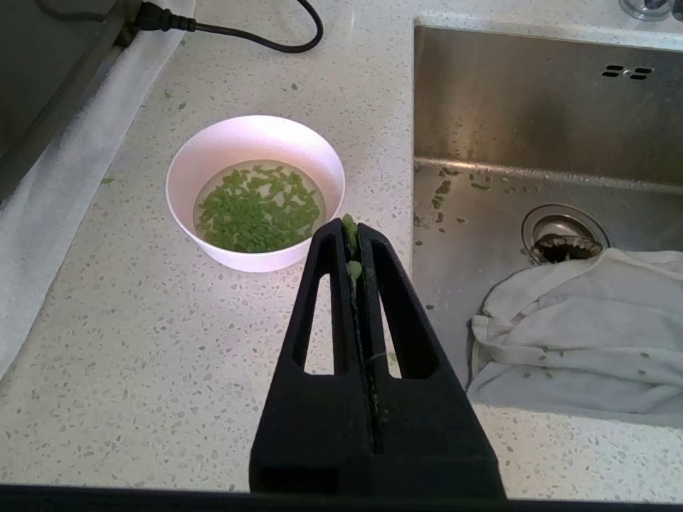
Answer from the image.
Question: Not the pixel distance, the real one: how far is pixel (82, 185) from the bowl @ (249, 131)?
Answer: 14.5cm

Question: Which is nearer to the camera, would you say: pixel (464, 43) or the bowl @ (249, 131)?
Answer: the bowl @ (249, 131)

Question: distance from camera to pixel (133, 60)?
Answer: 40.0cm

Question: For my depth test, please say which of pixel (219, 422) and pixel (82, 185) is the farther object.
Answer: pixel (82, 185)

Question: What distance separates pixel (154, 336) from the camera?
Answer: 29.6cm

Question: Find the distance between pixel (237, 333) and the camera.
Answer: 30.2cm

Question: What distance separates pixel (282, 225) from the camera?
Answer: 32.6cm

